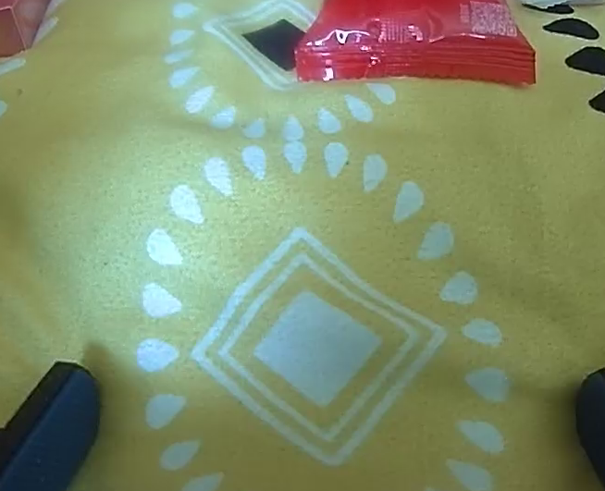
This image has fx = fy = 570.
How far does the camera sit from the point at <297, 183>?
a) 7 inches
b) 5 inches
b
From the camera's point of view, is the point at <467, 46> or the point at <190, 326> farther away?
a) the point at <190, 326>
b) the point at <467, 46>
b
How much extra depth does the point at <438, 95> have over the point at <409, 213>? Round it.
1 inch.
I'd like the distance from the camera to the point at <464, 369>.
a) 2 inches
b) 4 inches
b
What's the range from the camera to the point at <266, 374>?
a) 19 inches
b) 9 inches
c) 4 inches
c
